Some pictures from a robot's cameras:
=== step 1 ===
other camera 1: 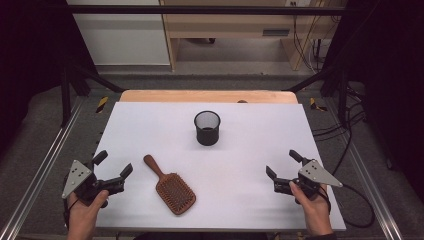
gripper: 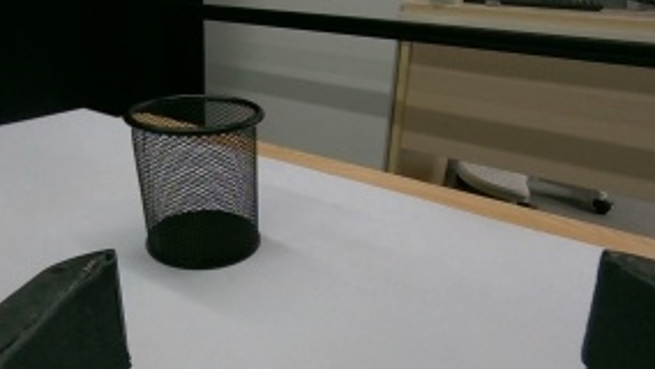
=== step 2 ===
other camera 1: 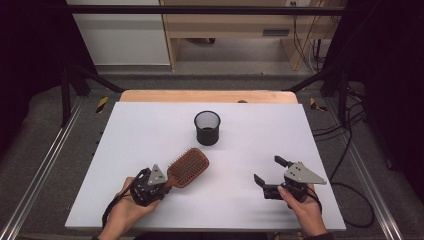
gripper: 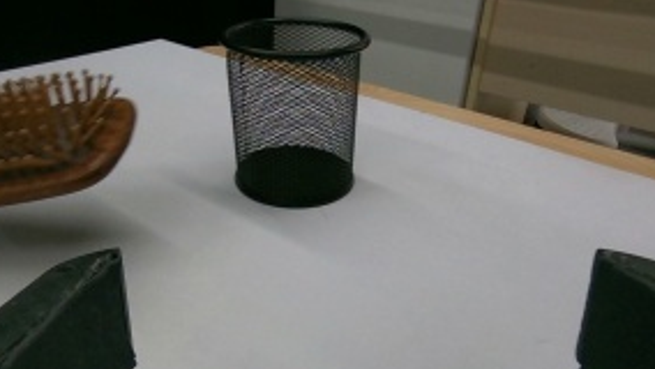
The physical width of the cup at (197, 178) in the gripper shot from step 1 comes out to 3.0 in.
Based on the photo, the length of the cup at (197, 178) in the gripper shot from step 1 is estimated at 4.9 in.
